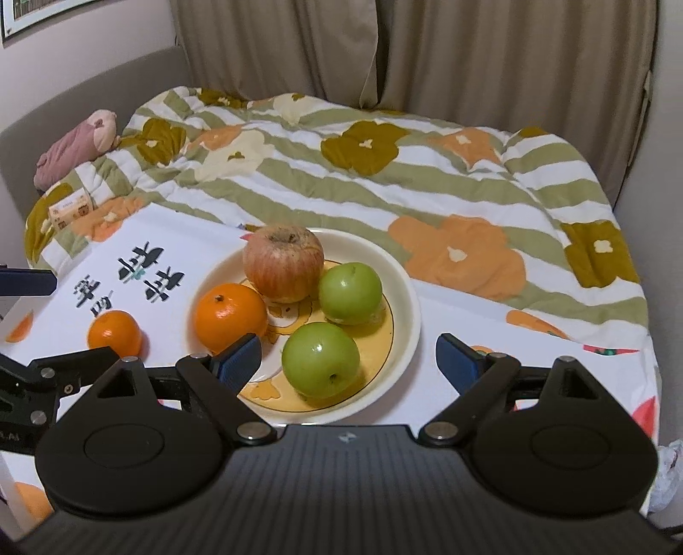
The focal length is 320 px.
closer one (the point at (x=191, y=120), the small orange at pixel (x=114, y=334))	the small orange at pixel (x=114, y=334)
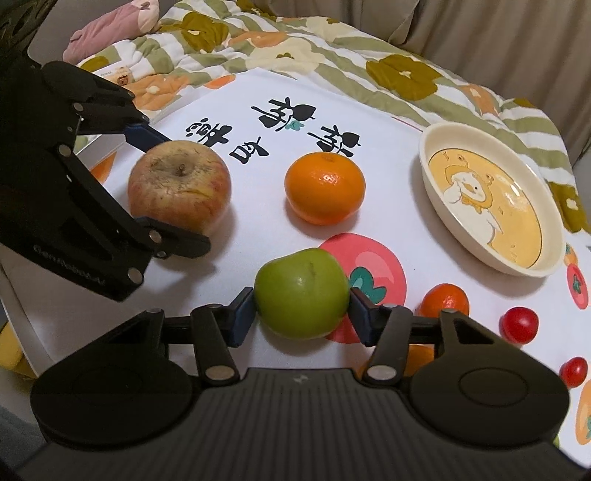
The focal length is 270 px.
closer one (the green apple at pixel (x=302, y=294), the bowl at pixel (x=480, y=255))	the green apple
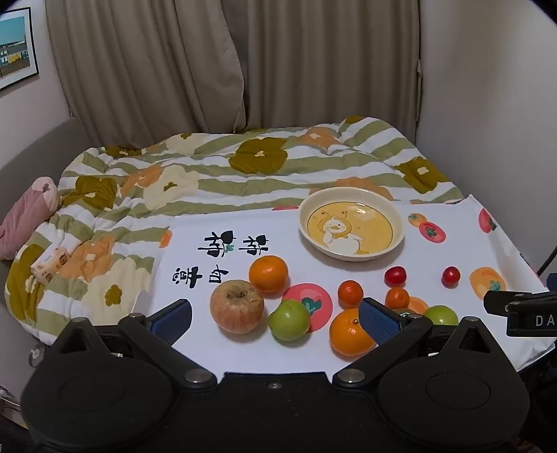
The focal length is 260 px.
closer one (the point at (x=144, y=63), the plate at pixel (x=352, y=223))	the plate at pixel (x=352, y=223)
